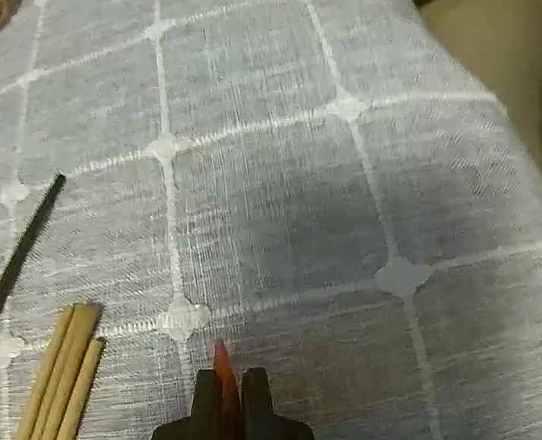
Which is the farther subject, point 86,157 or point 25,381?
point 86,157

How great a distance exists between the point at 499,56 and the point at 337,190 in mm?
559

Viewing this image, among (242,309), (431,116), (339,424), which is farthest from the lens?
(431,116)

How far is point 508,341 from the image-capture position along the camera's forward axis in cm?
12.6

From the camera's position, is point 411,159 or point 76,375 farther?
point 411,159

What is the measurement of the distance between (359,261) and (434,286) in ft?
0.082

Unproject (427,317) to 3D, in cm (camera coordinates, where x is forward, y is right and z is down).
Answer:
(13.4, 4.8, 2.9)

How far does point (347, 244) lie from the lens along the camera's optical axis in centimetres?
14.8

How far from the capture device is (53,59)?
0.697 feet

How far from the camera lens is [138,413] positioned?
0.133 m

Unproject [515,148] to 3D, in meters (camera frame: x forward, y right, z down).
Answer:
(0.160, 0.093, -0.029)

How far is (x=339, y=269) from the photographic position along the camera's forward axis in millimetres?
145

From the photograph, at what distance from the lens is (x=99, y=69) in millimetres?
202

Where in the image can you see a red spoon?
(226, 405)

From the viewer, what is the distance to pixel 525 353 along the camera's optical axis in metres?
0.124

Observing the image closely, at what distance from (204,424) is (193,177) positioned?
96 mm

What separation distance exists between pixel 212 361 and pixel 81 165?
9.9 cm

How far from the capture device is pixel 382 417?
123mm
